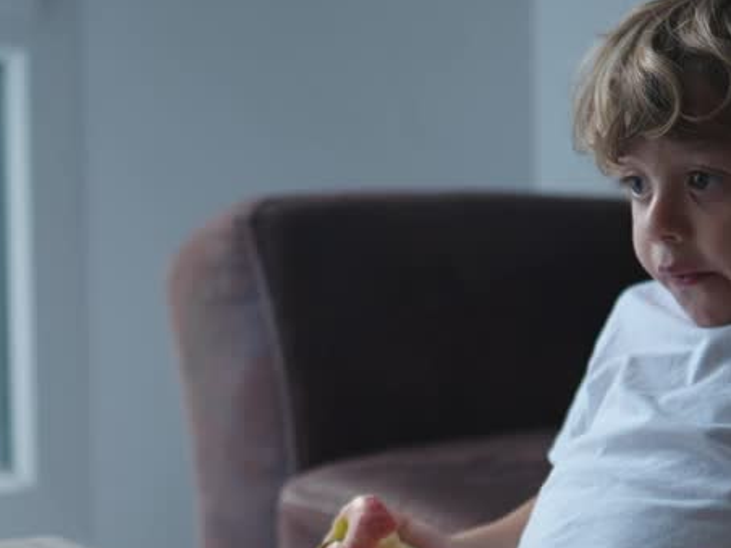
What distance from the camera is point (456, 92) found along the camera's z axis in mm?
2650

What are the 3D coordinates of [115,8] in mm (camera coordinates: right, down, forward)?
(-374, -396, 2234)

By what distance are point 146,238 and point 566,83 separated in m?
0.85

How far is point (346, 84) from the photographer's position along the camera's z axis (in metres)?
2.50

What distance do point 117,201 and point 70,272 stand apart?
129mm

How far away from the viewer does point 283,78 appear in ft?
7.93

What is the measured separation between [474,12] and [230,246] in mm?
1238

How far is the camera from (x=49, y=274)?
219 centimetres

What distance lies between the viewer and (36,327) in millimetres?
2175

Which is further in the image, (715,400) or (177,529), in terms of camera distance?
(177,529)

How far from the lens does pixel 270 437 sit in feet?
5.03

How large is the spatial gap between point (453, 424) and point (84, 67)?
915 mm

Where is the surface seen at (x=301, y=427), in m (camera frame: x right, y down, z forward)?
(-0.07, 0.16, 1.52)

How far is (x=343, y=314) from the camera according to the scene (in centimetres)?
155

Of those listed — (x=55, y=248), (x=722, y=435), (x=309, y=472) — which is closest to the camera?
(x=722, y=435)

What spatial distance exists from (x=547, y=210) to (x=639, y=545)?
0.89 meters

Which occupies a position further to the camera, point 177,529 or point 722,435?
point 177,529

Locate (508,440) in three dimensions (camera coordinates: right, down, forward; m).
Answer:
(0.14, 0.17, 1.53)

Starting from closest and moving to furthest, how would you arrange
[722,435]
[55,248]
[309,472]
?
[722,435]
[309,472]
[55,248]

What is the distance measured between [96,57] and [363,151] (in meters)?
0.51

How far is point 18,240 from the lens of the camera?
2186 mm

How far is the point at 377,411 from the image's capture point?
1.56 meters

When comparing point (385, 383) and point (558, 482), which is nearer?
point (558, 482)
